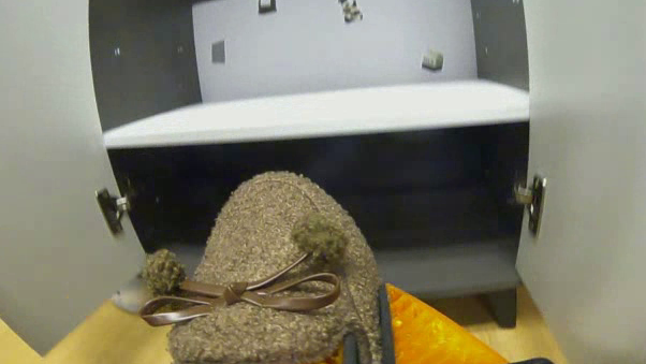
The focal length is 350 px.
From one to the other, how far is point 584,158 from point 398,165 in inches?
15.35

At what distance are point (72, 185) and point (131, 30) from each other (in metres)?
0.260

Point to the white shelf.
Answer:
(319, 113)

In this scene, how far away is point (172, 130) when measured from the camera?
1.164ft

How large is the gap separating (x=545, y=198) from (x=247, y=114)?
0.335 m

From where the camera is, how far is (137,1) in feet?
1.275

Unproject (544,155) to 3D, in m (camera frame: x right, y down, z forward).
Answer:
(0.191, -0.019, 0.252)

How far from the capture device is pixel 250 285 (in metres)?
0.131

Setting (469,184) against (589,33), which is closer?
(589,33)

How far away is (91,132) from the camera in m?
0.345

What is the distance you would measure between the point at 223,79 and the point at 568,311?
0.639 metres

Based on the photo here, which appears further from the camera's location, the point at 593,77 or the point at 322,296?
the point at 593,77

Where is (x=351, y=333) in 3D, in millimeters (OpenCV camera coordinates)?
(8, 63, 114)

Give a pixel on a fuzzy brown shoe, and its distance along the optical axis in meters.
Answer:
(275, 280), 0.134 meters

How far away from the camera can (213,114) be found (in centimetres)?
43.1

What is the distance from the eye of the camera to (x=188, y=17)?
0.530m

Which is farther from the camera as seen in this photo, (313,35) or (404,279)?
(313,35)

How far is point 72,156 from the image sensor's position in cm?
31.5

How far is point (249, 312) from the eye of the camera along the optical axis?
0.388 ft
